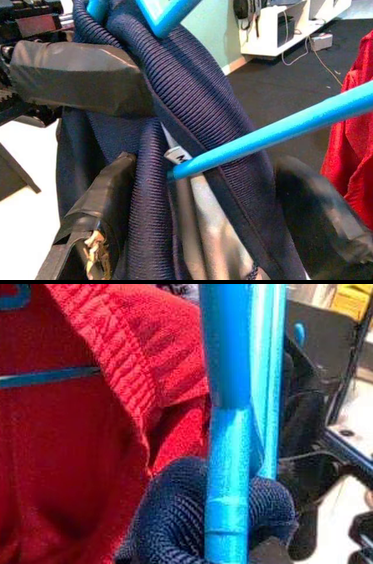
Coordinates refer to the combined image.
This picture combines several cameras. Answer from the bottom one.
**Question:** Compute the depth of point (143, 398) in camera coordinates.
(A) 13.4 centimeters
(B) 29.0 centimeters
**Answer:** (B)

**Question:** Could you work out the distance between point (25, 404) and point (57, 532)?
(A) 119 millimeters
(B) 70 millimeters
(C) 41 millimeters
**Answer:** (A)

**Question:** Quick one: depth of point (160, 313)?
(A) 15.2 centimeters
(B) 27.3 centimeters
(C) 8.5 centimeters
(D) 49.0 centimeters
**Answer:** (B)

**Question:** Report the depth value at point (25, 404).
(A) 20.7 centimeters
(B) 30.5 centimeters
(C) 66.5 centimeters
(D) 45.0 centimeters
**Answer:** (B)

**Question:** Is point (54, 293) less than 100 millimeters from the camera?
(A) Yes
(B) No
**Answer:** (B)

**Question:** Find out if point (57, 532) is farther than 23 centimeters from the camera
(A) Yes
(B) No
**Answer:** (A)

